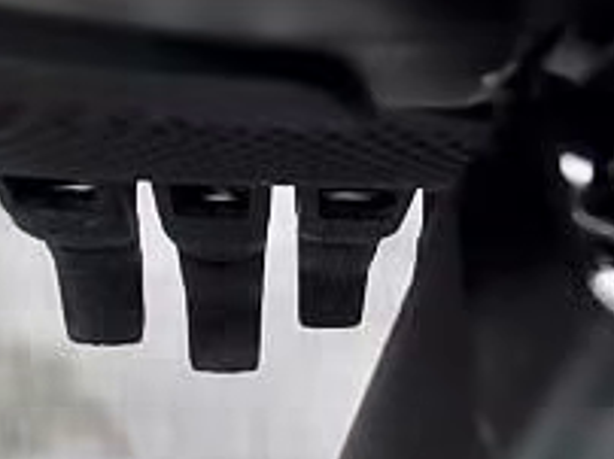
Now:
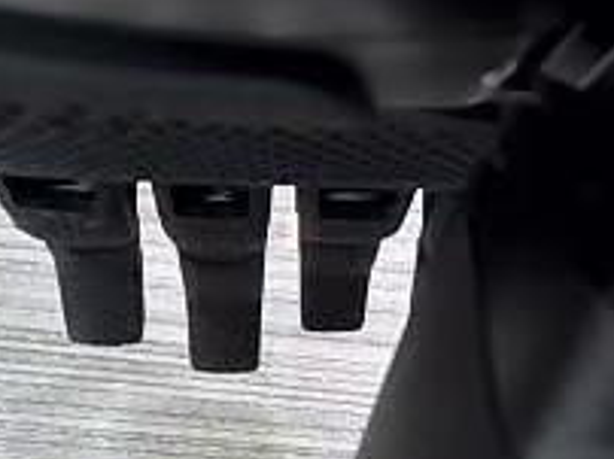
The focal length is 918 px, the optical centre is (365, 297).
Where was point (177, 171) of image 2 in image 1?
on the gripper
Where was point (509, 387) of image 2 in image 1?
on the gripper
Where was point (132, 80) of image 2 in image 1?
on the gripper
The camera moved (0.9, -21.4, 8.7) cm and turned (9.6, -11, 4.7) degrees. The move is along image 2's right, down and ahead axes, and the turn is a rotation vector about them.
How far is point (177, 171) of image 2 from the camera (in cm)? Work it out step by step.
In image 1: it moves with the camera, so can't triangulate
Estimated depth ≈ 8.4 cm
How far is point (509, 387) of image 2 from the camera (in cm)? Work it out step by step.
In image 1: it moves with the camera, so can't triangulate
Estimated depth ≈ 7.2 cm
